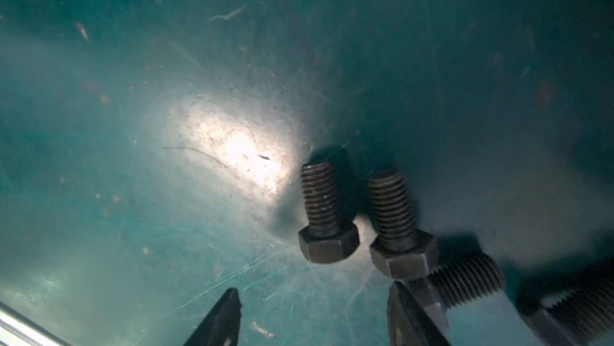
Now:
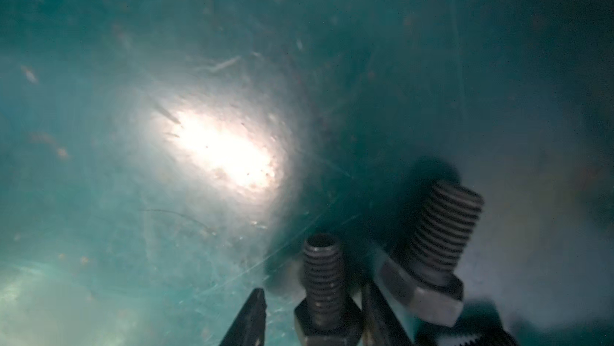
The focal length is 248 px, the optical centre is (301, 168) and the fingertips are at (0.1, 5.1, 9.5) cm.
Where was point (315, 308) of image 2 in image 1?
[312, 220]
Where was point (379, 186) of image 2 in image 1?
[364, 114]
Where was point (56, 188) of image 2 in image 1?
[97, 131]
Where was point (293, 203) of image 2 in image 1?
[292, 135]
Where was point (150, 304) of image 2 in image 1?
[169, 241]
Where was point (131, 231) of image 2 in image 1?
[155, 169]
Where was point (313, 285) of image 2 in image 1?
[309, 200]
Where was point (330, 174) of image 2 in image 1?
[322, 105]
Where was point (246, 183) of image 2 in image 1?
[251, 118]
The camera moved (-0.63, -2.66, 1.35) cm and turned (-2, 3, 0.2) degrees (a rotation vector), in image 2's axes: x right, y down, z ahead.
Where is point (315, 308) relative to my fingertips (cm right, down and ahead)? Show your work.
Same point in image 1: (312, 220)
Lens distortion: small
With the camera's turn undone = (312, 220) rotated by (2, -3, -0.2) degrees = (299, 211)
Shift in y = 211 - 308 = -97 px
Pixels from centre = 211 - 168 = 43 px
Depth = (focal length * move down - pixels from centre * move ahead) / shift = (248 * (-2.66) - 43 * 1.35) / (-97) = (-659.68 - 58.05) / (-97) = -717.73 / (-97) = 7.4 cm
Right of the camera ~ 0.4 cm
Down from the camera ~ 3.9 cm
Offset = (right, down, depth) - fingertips = (0.4, 3.9, 7.4) - (0.1, 5.1, 9.5) = (0.3, -1.2, -2.1) cm
Would closing now pinch that exact spot? no
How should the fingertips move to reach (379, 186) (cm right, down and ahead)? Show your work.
Same point in image 1: (364, 114)
Lens distortion: small
With the camera's turn undone = (364, 114) rotated by (2, -3, -0.2) degrees = (351, 105)
Shift in y = 105 - 186 = -81 px
Pixels from centre = 105 - 168 = -63 px
Depth = (focal length * move down - pixels from centre * move ahead) / shift = (248 * (-2.66) - (-63) * 1.35) / (-81) = (-659.68 - (-85.05)) / (-81) = -574.63 / (-81) = 7.1 cm
Right of the camera = (x - centre x) * depth / focal length = (379 - 301) * 7.1 / 248 = 2.2 cm
Down from the camera = (y - centre y) * depth / focal length = (186 - 168) * 7.1 / 248 = 0.5 cm
Offset = (right, down, depth) - fingertips = (2.2, 0.5, 7.1) - (0.1, 5.1, 9.5) = (2.1, -4.6, -2.4) cm
Would closing now pinch that exact spot? no
